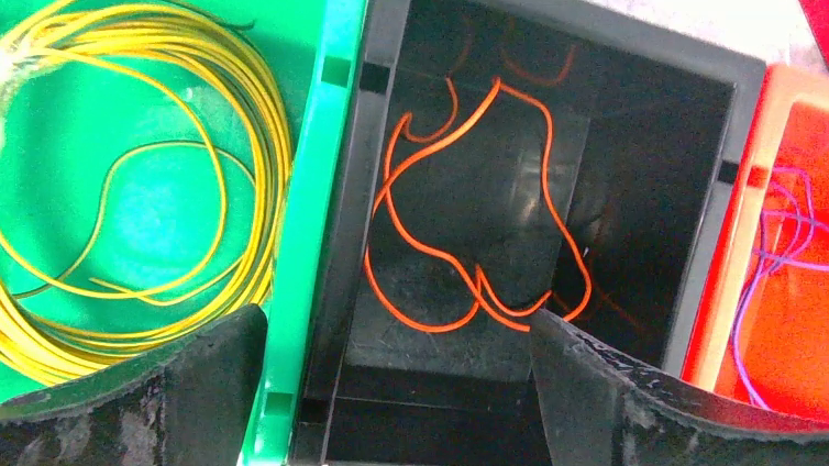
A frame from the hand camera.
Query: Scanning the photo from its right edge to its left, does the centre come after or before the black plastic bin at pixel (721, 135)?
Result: after
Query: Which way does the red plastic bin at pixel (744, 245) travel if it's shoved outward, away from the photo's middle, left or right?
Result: right
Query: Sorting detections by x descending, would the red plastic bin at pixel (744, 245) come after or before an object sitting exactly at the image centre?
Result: before
